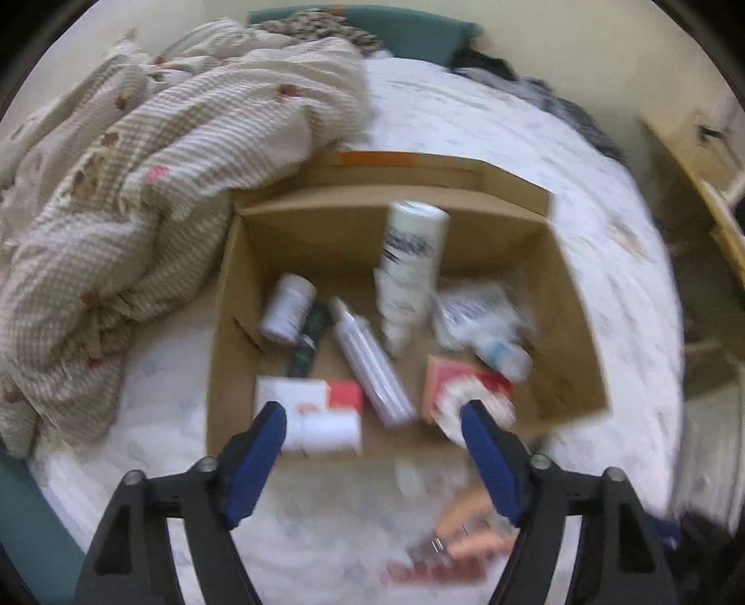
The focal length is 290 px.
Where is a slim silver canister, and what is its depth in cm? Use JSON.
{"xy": [373, 368], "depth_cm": 23.3}
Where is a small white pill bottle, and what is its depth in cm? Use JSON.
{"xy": [287, 307], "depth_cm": 24.4}
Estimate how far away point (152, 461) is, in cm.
19.5
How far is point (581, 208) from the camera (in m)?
0.385
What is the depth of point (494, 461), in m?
0.082
